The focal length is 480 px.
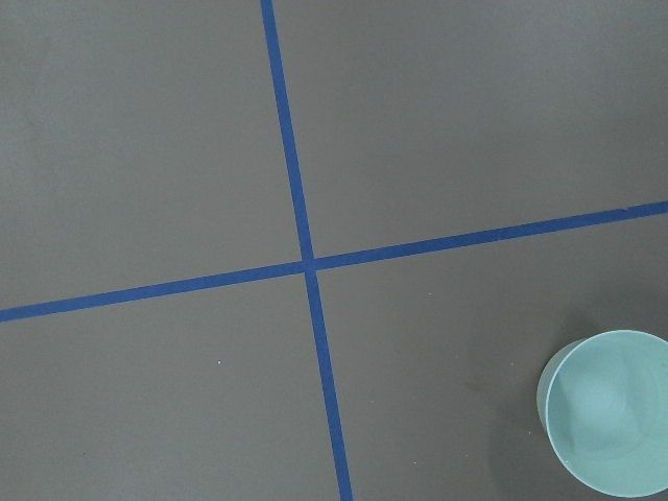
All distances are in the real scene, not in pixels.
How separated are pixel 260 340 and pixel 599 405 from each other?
0.287 metres

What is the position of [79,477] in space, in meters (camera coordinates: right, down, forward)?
(-0.212, 0.188, 0.403)

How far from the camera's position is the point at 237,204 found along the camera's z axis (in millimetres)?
411

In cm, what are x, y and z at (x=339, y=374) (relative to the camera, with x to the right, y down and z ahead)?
(0.5, 10.2, 40.5)

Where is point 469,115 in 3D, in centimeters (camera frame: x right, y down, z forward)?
(11.5, -11.7, 41.3)

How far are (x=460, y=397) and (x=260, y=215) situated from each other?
227mm

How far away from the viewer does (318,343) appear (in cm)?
40.6

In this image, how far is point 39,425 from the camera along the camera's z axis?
0.405 metres

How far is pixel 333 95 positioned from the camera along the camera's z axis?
1.359 ft

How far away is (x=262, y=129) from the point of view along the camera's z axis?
41.4 centimetres

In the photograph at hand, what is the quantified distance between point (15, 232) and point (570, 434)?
49.7 cm

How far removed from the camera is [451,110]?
413mm

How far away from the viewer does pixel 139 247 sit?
0.411 m

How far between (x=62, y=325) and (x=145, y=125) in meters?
0.183

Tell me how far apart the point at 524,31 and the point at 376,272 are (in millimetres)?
243

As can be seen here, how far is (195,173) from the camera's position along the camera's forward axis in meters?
0.413

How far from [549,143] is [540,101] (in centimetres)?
3.7

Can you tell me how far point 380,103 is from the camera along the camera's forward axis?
414 millimetres
